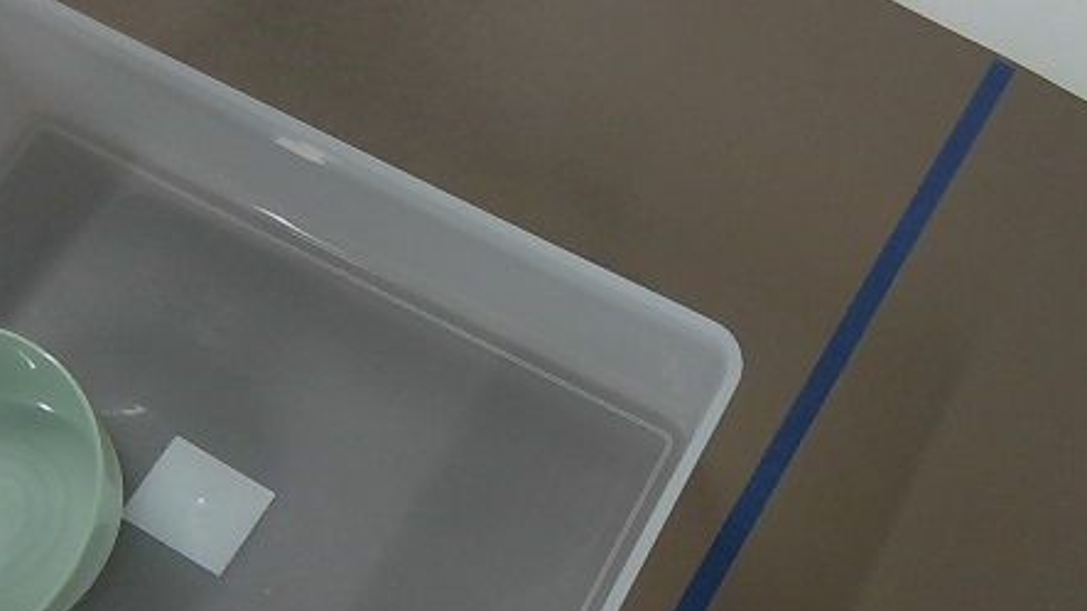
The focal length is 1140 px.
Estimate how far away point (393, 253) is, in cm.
42.4
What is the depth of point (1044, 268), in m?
0.46
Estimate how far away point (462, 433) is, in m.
0.43
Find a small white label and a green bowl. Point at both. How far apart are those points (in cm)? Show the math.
Small white label: pixel (195, 504), depth ≈ 41.9 cm
Green bowl: pixel (8, 472), depth ≈ 41.8 cm
Difference across the image ≈ 6.9 cm
Depth difference = 41.9 − 41.8 = 0.1 cm
Distance = √(difference across the image² + depth difference²) = √(6.9² + 0.1²) = 6.9 cm
